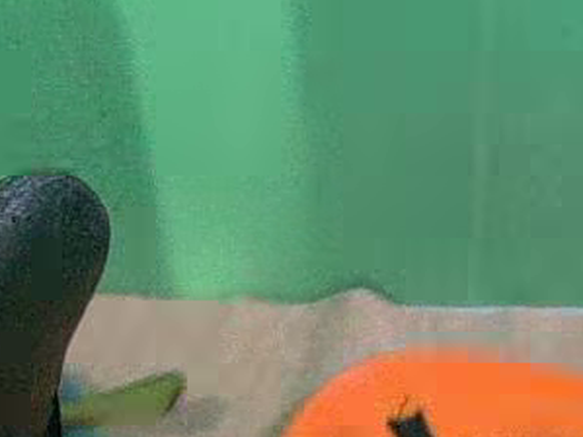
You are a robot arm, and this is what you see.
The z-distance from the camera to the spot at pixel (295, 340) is 423 millimetres.
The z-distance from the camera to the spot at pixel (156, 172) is 426 millimetres.
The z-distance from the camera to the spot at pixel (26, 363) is 79 millimetres.
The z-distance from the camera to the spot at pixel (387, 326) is 427 millimetres.
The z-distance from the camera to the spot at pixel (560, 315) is 427 millimetres.
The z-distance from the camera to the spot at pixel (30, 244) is 79 millimetres.
